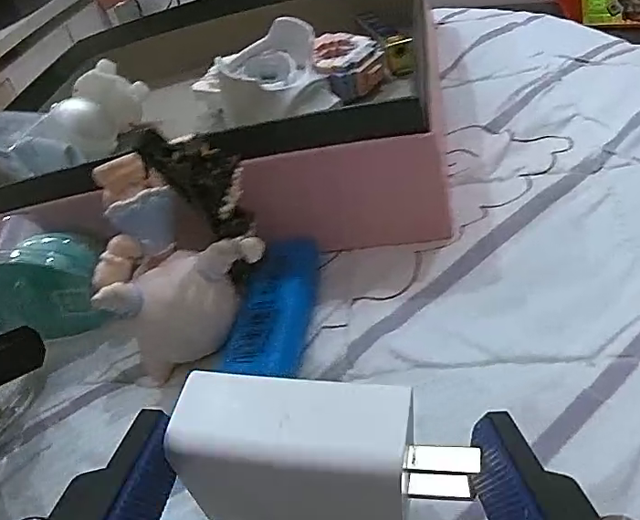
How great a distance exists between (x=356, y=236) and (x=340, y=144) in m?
0.040

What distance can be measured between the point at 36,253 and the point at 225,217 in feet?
0.289

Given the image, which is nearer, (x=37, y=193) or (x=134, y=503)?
(x=134, y=503)

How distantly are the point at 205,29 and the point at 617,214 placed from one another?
0.328 metres

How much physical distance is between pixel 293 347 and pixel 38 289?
114 millimetres

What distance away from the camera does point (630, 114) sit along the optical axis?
237 millimetres

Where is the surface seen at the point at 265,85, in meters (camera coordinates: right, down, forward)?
(-0.026, -0.082, 0.255)

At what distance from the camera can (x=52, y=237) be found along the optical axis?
22.3 cm

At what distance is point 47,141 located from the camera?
10.54 inches

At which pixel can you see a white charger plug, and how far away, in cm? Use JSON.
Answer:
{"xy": [296, 458], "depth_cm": 10.1}

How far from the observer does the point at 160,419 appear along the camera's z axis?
109 millimetres

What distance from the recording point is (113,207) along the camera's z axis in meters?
0.183

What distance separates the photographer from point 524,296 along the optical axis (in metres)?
0.179

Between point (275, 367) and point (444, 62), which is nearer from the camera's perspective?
point (275, 367)

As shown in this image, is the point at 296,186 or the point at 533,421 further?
the point at 296,186

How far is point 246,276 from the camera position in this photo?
0.210 meters

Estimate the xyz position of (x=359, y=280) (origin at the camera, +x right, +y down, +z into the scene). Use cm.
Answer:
(1.4, 0.8, 20.7)

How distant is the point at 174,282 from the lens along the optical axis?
18.5 centimetres
